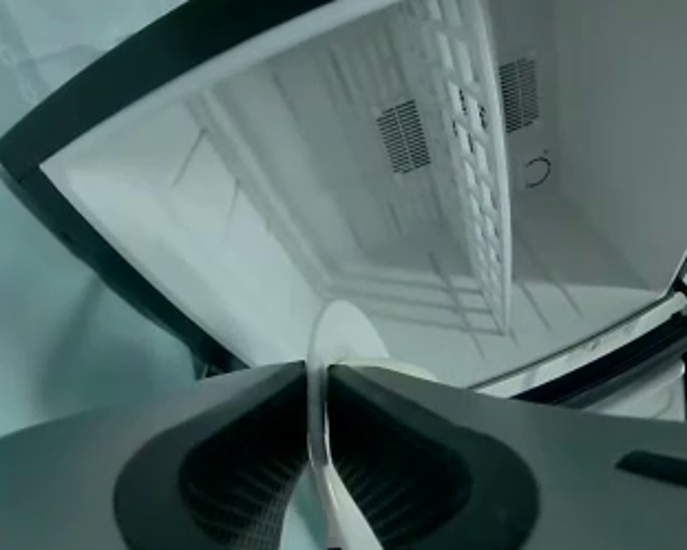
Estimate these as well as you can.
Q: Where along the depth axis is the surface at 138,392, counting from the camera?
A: Roughly 19.2 cm from the viewpoint.
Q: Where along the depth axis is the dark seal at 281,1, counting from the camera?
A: Roughly 8.0 cm from the viewpoint.
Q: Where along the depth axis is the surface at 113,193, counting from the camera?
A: Roughly 14.7 cm from the viewpoint.
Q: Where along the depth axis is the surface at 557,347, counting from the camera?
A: Roughly 32.8 cm from the viewpoint.
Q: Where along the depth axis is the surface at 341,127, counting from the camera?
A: Roughly 31.9 cm from the viewpoint.
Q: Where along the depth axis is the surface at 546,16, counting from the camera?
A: Roughly 24.5 cm from the viewpoint.
